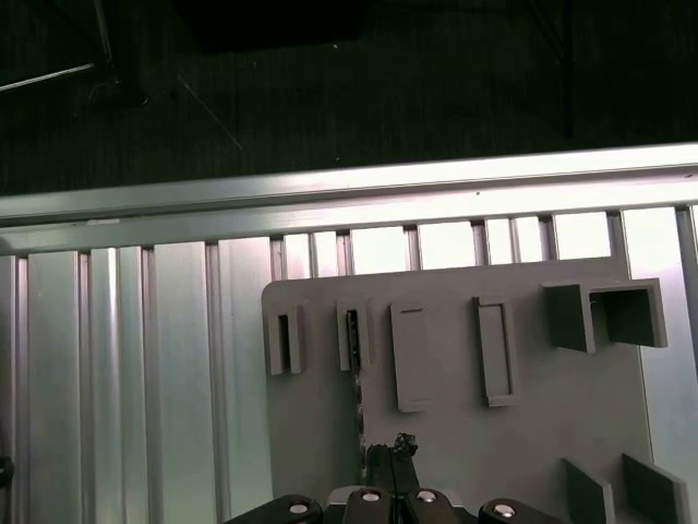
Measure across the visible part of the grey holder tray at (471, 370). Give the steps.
True span ≈ 20.9 cm
Edge pixels: (270, 413), (642, 390)
Span in pixels = sqrt((642 - 270)^2 + (413 - 390)^2) = 373 px
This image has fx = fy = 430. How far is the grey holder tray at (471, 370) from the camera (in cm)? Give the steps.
Distance = focal length * true span / span in pixels = 430 * 20.9 / 373 = 24.1 cm
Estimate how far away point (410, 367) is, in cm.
23.3
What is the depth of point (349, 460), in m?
0.240
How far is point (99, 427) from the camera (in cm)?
24.9
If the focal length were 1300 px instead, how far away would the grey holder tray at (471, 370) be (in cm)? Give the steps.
Distance = focal length * true span / span in pixels = 1300 * 20.9 / 373 = 72.8 cm
